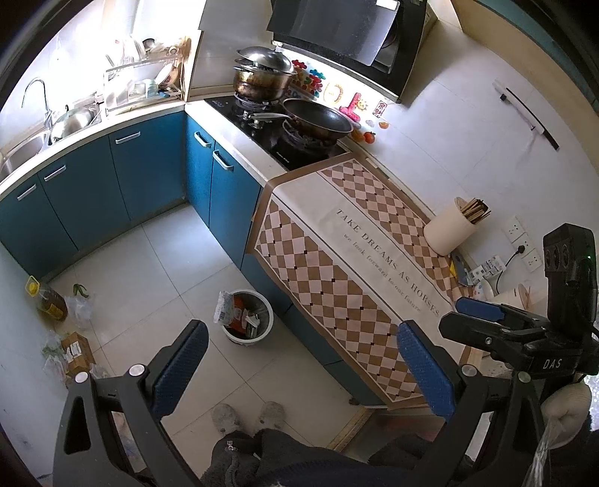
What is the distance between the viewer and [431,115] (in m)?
0.679

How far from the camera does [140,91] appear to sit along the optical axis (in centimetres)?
67.0

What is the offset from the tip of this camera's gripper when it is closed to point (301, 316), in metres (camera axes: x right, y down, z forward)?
(0.004, 0.238, 0.842)

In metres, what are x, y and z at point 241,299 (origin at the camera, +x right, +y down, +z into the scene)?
(-0.281, 0.216, 1.052)

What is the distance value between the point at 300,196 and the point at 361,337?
491 mm

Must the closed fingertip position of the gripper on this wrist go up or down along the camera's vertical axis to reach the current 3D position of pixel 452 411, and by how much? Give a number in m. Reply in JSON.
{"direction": "down", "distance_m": 0.018}

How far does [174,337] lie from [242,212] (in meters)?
0.738

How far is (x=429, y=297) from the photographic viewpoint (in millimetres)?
653

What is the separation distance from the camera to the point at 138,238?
46.85 inches

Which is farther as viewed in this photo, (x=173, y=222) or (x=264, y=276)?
(x=173, y=222)

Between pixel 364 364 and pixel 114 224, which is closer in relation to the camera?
pixel 364 364

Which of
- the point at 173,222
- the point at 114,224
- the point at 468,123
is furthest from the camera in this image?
the point at 173,222

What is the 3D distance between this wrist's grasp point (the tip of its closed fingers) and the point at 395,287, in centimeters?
56.9

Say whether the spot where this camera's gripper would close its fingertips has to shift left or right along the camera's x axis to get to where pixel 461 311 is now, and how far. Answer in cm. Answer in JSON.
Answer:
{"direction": "right", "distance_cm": 17.6}

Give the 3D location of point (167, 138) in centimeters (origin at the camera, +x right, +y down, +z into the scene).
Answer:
(-68.9, -60.0, 92.7)

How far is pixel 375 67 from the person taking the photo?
0.641 metres

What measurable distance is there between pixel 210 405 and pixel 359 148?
144.8cm

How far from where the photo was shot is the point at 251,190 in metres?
0.783

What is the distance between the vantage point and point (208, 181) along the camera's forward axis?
3.308 feet

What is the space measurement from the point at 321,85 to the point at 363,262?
945 mm

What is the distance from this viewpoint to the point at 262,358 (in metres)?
1.093

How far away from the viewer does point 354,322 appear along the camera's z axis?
683 mm

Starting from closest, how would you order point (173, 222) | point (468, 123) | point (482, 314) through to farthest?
point (482, 314), point (468, 123), point (173, 222)

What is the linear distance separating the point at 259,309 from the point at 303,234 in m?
0.553

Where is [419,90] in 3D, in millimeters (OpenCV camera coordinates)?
(484, -664, 649)

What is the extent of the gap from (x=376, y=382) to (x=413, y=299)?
13.80 inches
